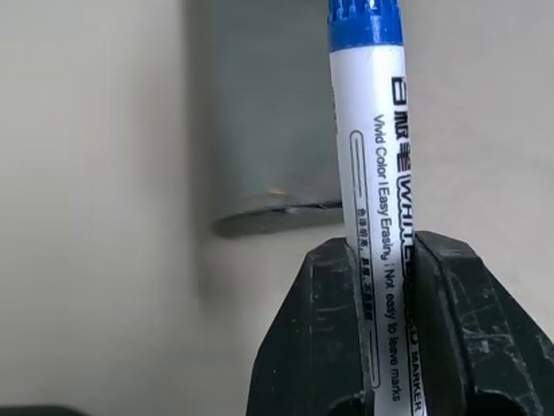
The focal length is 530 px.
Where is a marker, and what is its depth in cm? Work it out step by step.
Location: (368, 51)
Opposite edges: (342, 186), (409, 181)
Apparent span = √((409 - 342)² + (186 - 181)²) = 67 px
Physical span ≈ 1.2 cm
Distance from the camera = focal length · physical span / apparent span = 530 · 1.2 / 67 = 9.5 cm
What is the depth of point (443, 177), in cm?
19.2
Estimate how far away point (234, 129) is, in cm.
17.6
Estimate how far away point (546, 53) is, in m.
0.201
